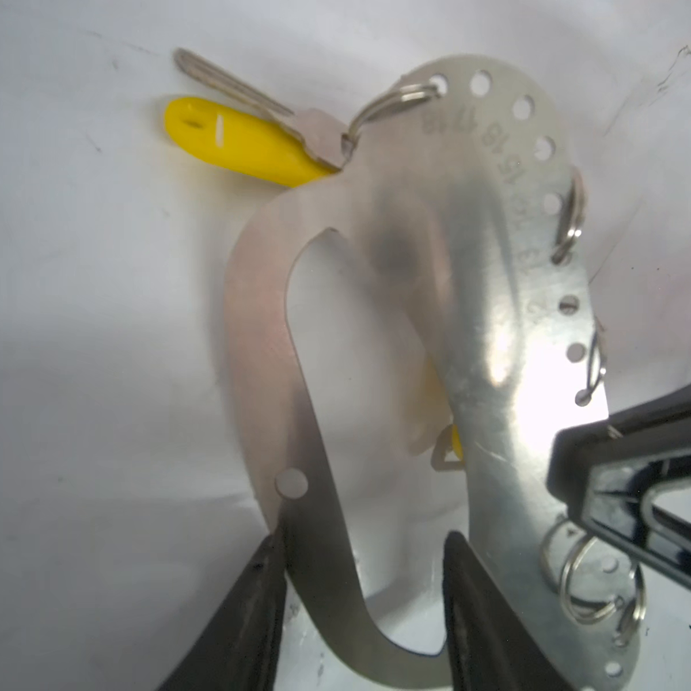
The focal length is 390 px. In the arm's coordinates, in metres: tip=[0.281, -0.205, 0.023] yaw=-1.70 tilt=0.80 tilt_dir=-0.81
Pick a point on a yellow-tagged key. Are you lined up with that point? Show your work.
Yellow-tagged key: pixel (227, 137)
Where the gripper would land if lowered straight down: (332, 541)
Offset right in the image ≈ -0.033 m
Offset up in the image ≈ 0.096 m
Image right, in the arm's axes = (cos(yaw), sin(yaw)) = (cos(-1.70), sin(-1.70)) = (-0.129, -0.992)
Image up, in the arm's axes = (-sin(yaw), cos(yaw)) = (0.992, -0.129)
Move = offset right · image right + offset up · image up = -0.033 · (-0.129, -0.992) + 0.096 · (0.992, -0.129) = (0.099, 0.020) m
New position = tip + move = (0.281, -0.205) + (0.099, 0.020) = (0.380, -0.185) m
Length of the move = √(0.099² + 0.020²) = 0.101 m
Lined up (within 0.02 m)? 0.101 ≥ 0.02, so no
